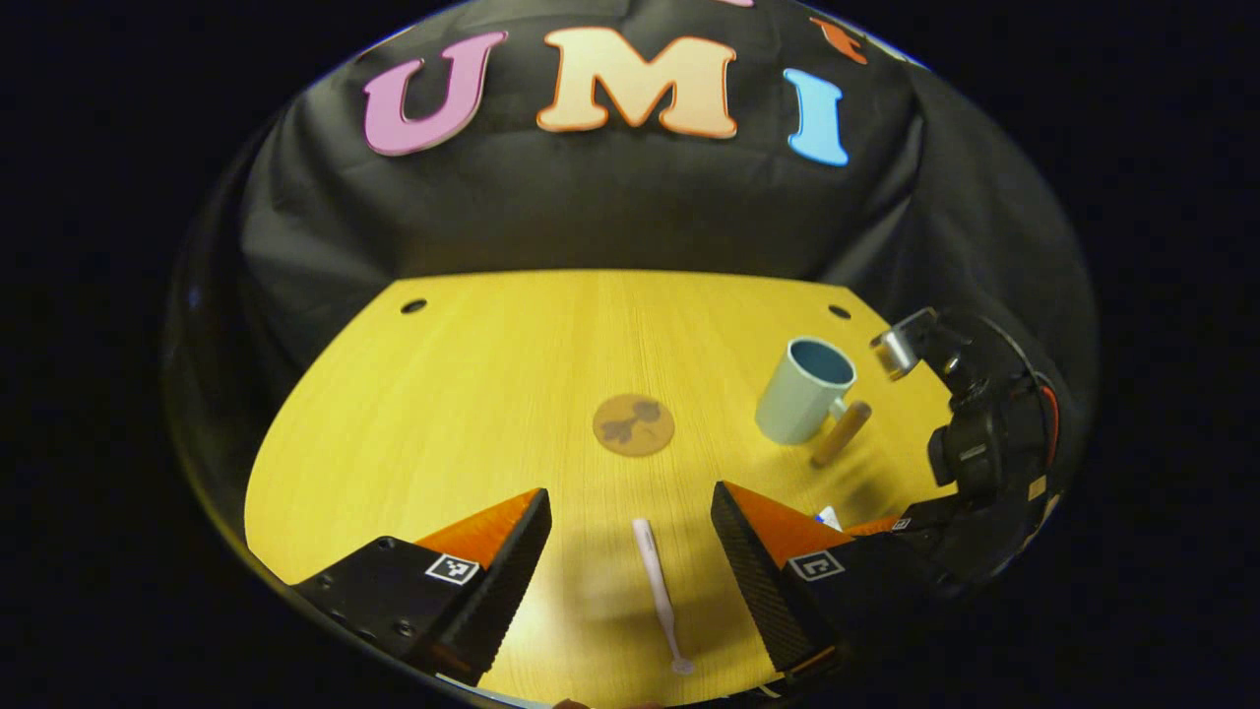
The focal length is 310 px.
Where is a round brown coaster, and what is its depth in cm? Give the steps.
Pixel: (634, 425)
Opposite edges: (594, 425), (674, 425)
Size in the image = 674 - 594 = 80 px
Physical size ≈ 8.5 cm
Depth = focal length * physical size / size in the image = 310 * 8.5 / 80 = 32.9 cm
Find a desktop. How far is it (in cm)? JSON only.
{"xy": [472, 394], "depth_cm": 34.4}
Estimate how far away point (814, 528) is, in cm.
8.6
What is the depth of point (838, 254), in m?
0.615
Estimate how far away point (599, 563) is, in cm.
20.5
